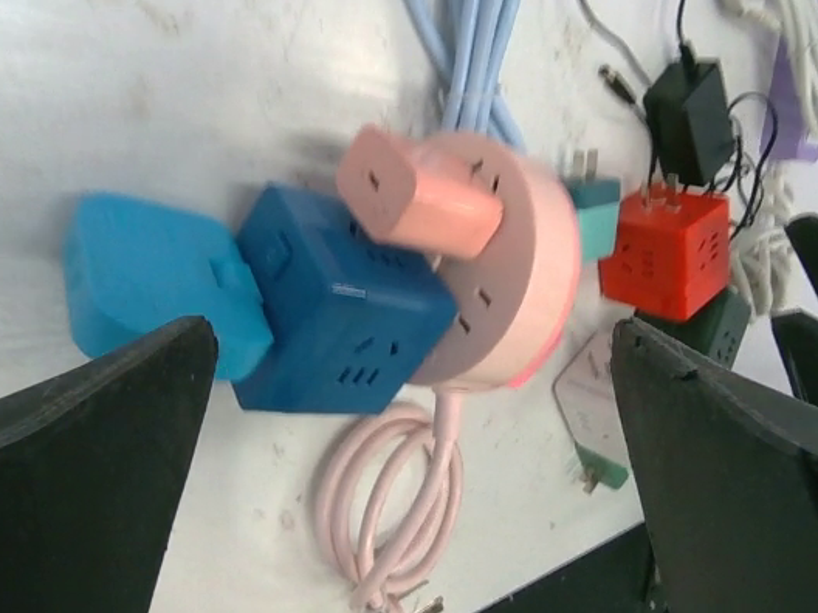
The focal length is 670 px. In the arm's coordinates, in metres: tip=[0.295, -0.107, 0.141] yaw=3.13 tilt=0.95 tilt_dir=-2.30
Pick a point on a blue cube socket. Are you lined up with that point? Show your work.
Blue cube socket: pixel (357, 297)
Spot straight below the gripper: (229, 256)
Offset right in the picture ≈ 0.025 m
Offset up in the picture ≈ -0.010 m
Picture right, in the arm's axes = (cos(yaw), sin(yaw)) = (cos(3.13), sin(3.13)) = (-1.000, 0.012)
Picture up, in the arm's axes = (-sin(yaw), cos(yaw)) = (-0.012, -1.000)
Move = offset right × picture right + offset up × picture up = 0.025 × (-1.000, 0.012) + (-0.010) × (-0.012, -1.000) = (-0.025, 0.010) m
Target = tip + move = (0.295, -0.107) + (-0.025, 0.010) = (0.270, -0.097) m
Length of the move = √((-0.025)² + 0.010²) = 0.027 m
Lined up (within 0.02 m)? 0.027 ≥ 0.02, so no
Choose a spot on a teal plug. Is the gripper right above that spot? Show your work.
Teal plug: pixel (594, 191)
Spot straight below the gripper: (229, 256)
Offset right in the picture ≈ 0.219 m
Offset up in the picture ≈ 0.002 m
Picture right, in the arm's axes = (cos(yaw), sin(yaw)) = (cos(3.13), sin(3.13)) = (-1.000, 0.012)
Picture up, in the arm's axes = (-sin(yaw), cos(yaw)) = (-0.012, -1.000)
Move = offset right × picture right + offset up × picture up = 0.219 × (-1.000, 0.012) + 0.002 × (-0.012, -1.000) = (-0.219, 0.001) m
Target = tip + move = (0.295, -0.107) + (-0.219, 0.001) = (0.076, -0.106) m
Length of the move = √((-0.219)² + 0.001²) = 0.219 m
Lined up (within 0.02 m)? 0.219 ≥ 0.02, so no
